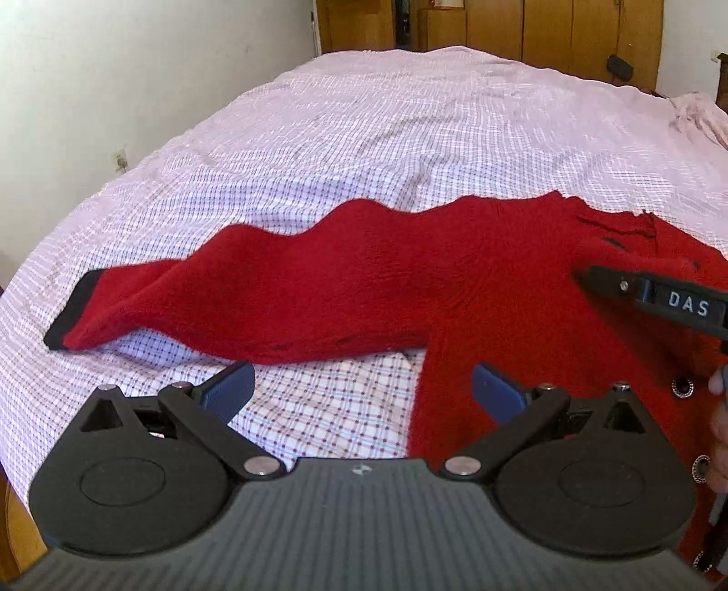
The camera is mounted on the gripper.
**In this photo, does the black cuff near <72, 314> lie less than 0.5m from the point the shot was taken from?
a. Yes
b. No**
a.

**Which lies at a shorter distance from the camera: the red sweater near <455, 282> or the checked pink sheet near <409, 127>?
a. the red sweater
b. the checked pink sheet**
a.

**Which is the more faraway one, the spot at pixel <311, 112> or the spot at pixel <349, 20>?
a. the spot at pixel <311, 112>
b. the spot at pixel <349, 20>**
b.

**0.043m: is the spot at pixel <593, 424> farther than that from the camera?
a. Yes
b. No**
a.

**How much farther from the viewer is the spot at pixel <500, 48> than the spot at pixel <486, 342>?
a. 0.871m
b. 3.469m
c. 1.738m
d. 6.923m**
c.

